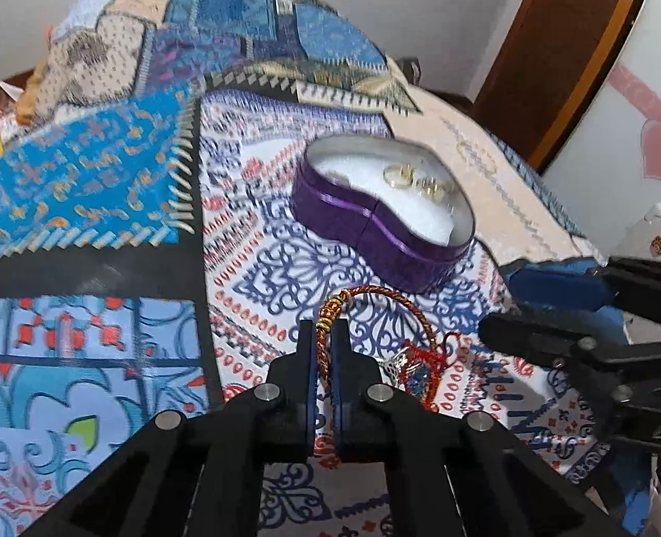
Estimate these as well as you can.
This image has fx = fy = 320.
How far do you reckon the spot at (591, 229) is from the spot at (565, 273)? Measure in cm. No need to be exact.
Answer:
Straight line: 108 cm.
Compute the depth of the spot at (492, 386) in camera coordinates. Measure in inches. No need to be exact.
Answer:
5 in, roughly.
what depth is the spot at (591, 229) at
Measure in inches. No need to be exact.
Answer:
It's about 33 in away.
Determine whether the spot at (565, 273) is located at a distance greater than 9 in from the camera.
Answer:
No
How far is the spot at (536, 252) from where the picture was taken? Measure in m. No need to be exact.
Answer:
Around 0.22 m.
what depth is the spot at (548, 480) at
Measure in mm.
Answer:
45 mm, roughly.
